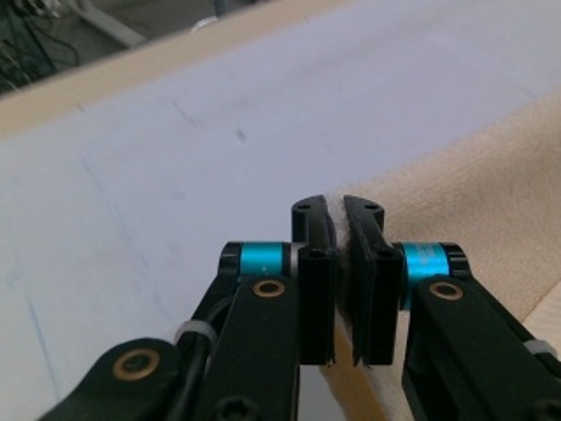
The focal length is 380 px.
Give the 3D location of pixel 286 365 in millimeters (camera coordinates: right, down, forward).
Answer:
(1, 22, 54)

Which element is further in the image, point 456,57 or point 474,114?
point 456,57

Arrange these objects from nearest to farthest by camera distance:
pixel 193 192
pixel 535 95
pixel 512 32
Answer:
pixel 193 192 → pixel 535 95 → pixel 512 32

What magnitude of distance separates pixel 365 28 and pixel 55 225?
0.903 feet

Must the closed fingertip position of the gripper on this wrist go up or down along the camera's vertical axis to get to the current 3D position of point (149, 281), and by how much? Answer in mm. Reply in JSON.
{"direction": "down", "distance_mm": 28}

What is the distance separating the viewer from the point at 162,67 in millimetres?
303

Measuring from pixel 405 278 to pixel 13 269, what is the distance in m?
0.209

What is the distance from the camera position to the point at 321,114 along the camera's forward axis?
25.9cm

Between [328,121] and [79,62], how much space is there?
1.513 metres

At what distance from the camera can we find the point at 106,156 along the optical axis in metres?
0.249

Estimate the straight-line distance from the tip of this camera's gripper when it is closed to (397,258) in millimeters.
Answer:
34

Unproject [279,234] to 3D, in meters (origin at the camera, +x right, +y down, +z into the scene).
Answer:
(0.000, 0.013, 0.207)

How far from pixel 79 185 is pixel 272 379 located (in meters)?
0.225

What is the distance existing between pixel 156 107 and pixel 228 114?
0.175 ft

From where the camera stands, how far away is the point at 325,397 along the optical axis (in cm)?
15.9

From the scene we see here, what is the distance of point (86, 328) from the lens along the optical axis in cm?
18.3

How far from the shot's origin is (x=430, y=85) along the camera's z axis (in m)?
0.272

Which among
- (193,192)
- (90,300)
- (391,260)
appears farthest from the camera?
(193,192)

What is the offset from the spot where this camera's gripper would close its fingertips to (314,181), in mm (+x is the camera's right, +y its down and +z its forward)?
(6, -25, 113)

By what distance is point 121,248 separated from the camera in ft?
0.682

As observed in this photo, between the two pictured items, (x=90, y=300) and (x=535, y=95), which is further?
(x=535, y=95)

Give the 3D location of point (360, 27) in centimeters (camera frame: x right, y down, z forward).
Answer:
(6.8, -15.6, 32.1)

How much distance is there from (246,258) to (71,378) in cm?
13.5

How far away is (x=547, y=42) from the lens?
0.972 feet

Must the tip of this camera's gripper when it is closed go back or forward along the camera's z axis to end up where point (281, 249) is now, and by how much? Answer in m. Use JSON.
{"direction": "back", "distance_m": 0.025}

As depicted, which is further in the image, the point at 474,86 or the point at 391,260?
the point at 474,86

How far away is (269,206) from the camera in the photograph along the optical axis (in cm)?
21.8
